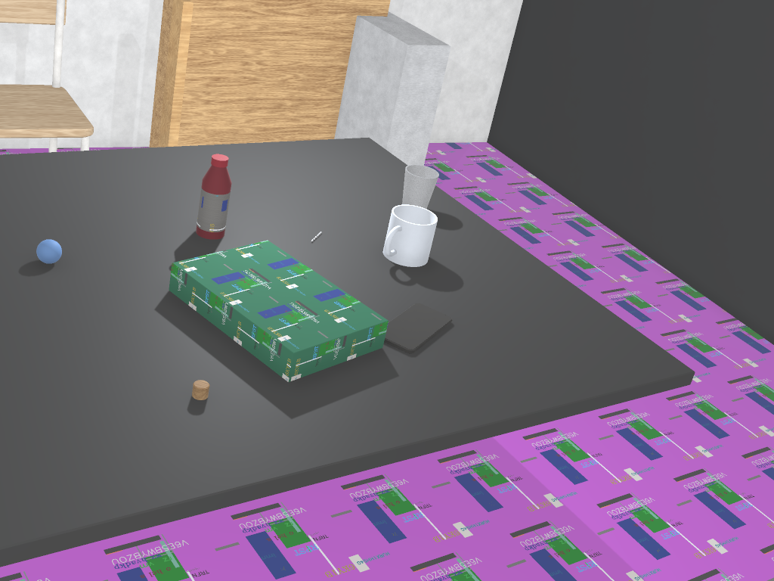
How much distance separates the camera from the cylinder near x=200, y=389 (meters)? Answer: Relative to the camera, the cylinder near x=200, y=389 sits at a depth of 1.48 m.
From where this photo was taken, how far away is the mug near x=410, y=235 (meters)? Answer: The depth at the mug near x=410, y=235 is 1.96 m.
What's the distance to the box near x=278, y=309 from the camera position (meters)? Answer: The box near x=278, y=309 lies at roughly 1.65 m from the camera.
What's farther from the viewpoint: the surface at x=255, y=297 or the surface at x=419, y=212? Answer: Of the surface at x=255, y=297 and the surface at x=419, y=212, the one with the larger depth is the surface at x=419, y=212.
